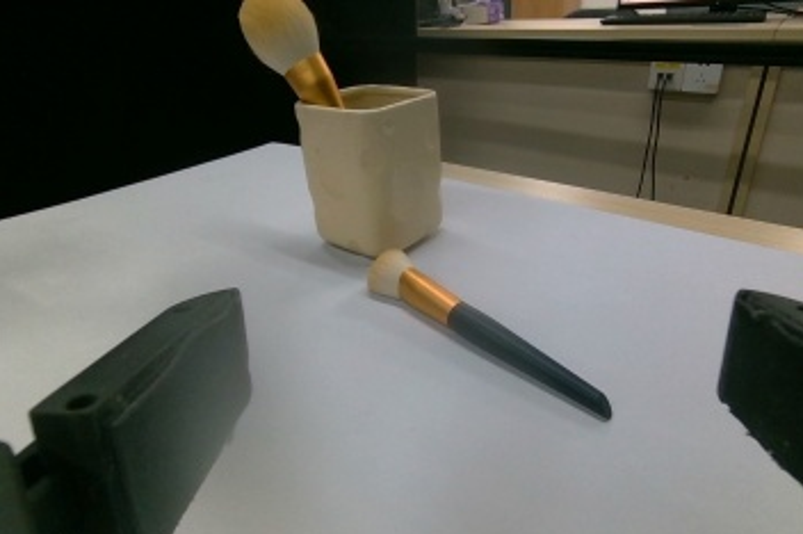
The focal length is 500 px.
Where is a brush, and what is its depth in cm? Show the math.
Location: (281, 39)
Edge pixels: (265, 63), (317, 45)
Apparent size = √((317 - 265)² + (63 - 45)²) = 55 px
Actual size ≈ 3.6 cm
Depth = focal length · actual size / apparent size = 500 · 3.6 / 55 = 32.7 cm
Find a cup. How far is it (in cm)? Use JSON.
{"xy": [368, 142], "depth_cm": 31.4}
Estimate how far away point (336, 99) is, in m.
0.343
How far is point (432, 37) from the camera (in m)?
1.283
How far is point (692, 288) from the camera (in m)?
0.310
